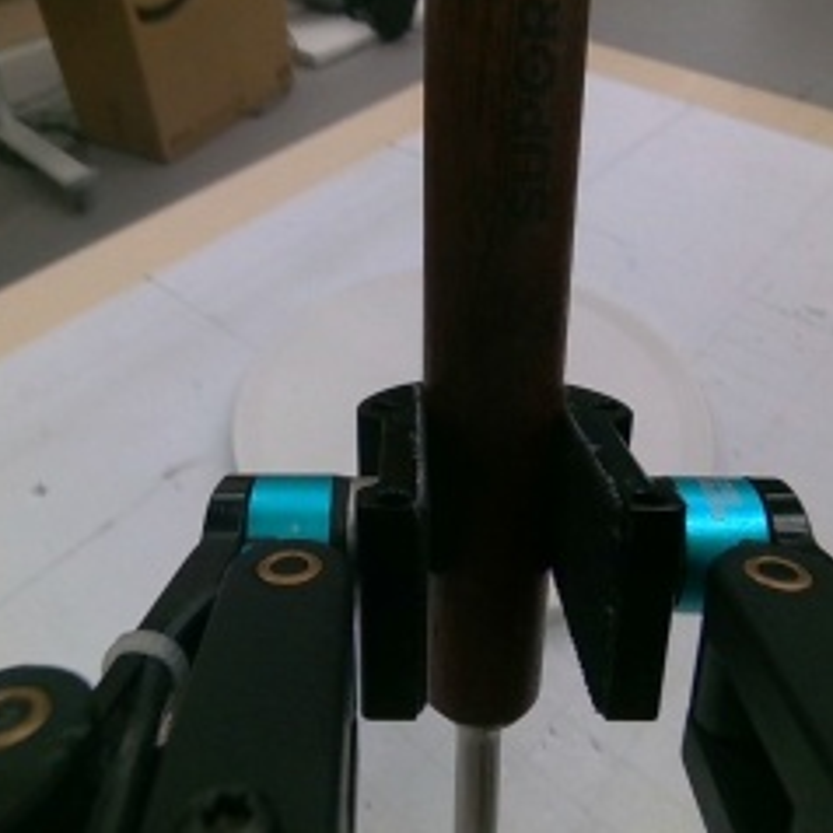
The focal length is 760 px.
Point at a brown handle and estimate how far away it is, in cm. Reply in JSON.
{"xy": [509, 36], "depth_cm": 7.8}
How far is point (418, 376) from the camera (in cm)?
35.3
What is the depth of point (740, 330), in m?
0.392
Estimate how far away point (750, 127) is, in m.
0.546
